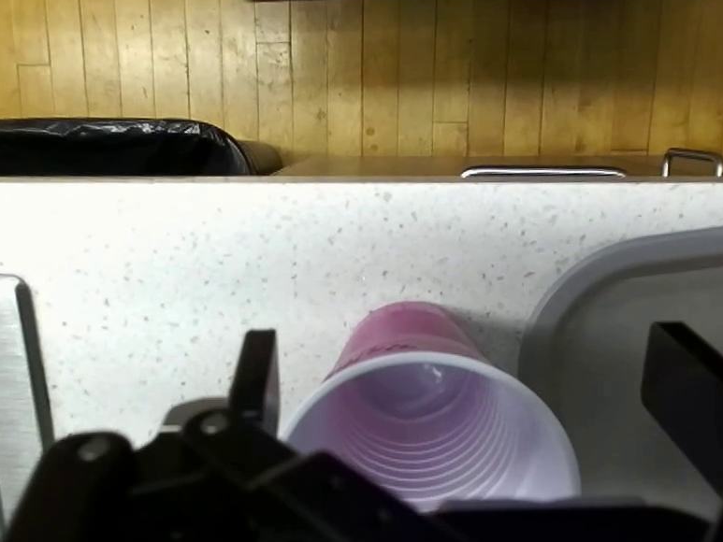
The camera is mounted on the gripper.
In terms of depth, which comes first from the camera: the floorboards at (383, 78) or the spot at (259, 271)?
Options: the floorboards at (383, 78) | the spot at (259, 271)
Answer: the spot at (259, 271)
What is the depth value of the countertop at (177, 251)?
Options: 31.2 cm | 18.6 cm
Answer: 31.2 cm
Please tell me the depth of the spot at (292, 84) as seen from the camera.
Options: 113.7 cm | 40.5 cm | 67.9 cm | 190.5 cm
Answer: 113.7 cm
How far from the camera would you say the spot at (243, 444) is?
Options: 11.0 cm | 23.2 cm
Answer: 11.0 cm
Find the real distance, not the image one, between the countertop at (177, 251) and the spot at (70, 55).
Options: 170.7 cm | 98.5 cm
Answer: 98.5 cm
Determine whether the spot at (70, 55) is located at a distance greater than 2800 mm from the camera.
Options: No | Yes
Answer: No
